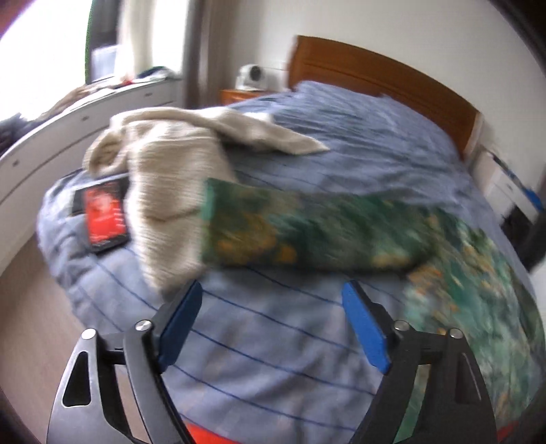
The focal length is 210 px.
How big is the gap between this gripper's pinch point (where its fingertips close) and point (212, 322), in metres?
0.120

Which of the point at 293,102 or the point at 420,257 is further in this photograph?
the point at 293,102

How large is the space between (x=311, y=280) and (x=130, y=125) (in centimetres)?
47.9

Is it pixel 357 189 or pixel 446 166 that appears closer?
pixel 357 189

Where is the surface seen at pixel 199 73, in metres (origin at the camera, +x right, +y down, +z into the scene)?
(-0.654, -1.390, 1.454)

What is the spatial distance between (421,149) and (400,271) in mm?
1164

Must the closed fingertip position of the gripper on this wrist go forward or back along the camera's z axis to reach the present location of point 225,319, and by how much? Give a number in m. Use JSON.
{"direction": "forward", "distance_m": 0.080}

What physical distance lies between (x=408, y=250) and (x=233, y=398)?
32.7 centimetres

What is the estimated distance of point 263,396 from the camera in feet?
0.522

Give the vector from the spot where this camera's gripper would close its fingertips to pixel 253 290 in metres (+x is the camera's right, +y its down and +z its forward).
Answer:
(-0.021, 0.040, 0.110)

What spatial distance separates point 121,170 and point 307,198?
1.286 feet

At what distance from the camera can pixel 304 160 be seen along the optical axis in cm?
49.1

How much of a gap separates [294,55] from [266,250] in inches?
73.16

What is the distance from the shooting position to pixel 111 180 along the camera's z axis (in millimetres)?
305

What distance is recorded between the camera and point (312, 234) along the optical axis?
0.274 m

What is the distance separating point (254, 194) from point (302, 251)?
4.36 inches

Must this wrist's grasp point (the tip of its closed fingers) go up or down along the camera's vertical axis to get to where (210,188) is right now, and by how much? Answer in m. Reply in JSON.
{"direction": "up", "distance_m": 0.087}

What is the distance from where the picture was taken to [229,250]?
0.237 meters

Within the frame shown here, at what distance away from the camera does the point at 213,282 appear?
238mm

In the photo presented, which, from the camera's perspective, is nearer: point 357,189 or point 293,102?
point 357,189

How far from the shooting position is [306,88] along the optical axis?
1299mm

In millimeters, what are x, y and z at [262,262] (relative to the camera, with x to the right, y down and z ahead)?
(-10, 42, 246)

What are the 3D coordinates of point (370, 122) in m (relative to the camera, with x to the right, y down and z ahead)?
(0.631, -0.665, 1.118)

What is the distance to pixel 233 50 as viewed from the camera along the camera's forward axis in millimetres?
1548

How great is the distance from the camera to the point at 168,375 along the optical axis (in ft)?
0.516

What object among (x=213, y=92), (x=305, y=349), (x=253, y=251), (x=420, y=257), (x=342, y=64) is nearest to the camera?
(x=305, y=349)

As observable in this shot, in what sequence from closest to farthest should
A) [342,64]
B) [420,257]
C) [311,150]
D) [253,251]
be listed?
[253,251], [420,257], [311,150], [342,64]
